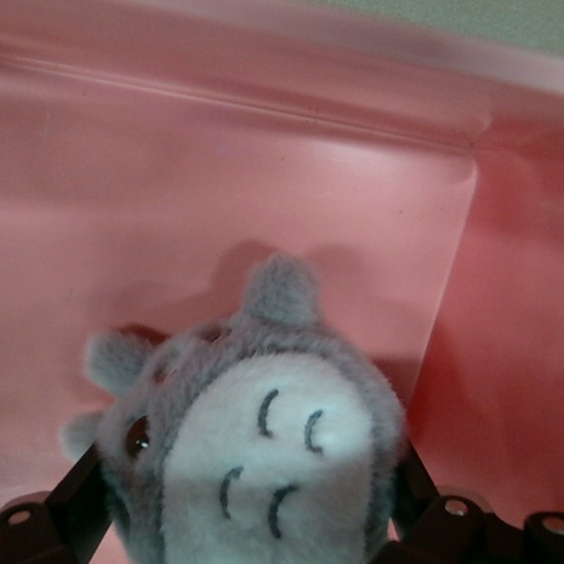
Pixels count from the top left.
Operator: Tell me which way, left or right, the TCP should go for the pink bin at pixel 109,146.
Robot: My answer: left.
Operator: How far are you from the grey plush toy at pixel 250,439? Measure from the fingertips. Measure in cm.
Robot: 4.9 centimeters, roughly.
